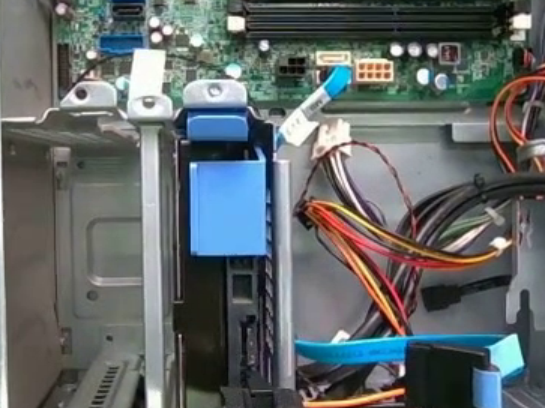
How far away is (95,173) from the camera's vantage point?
316 millimetres

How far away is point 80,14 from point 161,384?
20.7cm

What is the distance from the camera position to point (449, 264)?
26.3cm

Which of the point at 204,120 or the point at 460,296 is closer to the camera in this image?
the point at 204,120

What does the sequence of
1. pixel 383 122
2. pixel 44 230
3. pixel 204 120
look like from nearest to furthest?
pixel 204 120
pixel 44 230
pixel 383 122

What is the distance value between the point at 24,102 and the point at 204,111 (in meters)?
0.13

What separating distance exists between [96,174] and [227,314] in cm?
17.2

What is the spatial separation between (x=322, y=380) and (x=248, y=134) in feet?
0.46

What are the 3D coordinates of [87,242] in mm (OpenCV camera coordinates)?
(-101, 21, 318)

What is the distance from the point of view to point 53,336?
29.2 centimetres

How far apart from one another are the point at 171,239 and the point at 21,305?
0.354ft

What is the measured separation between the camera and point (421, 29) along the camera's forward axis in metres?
0.31

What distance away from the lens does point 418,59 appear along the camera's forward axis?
0.32 m

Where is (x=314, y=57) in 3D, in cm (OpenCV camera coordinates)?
(2.1, -7.6, 30.9)

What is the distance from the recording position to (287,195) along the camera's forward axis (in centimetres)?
18.0

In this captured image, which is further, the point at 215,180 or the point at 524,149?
the point at 524,149

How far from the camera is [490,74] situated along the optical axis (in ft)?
1.06

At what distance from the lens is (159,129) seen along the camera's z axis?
167 millimetres

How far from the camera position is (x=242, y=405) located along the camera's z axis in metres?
0.15

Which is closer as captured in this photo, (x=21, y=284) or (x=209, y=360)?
(x=209, y=360)

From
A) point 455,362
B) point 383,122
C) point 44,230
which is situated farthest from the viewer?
point 383,122

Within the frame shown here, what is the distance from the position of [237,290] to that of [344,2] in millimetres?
193

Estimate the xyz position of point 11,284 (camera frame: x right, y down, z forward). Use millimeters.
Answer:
(-104, 32, 230)
